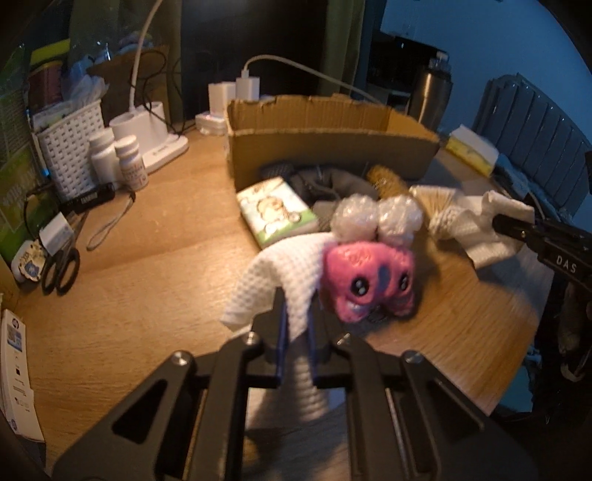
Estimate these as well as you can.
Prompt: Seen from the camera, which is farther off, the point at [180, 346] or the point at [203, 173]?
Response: the point at [203, 173]

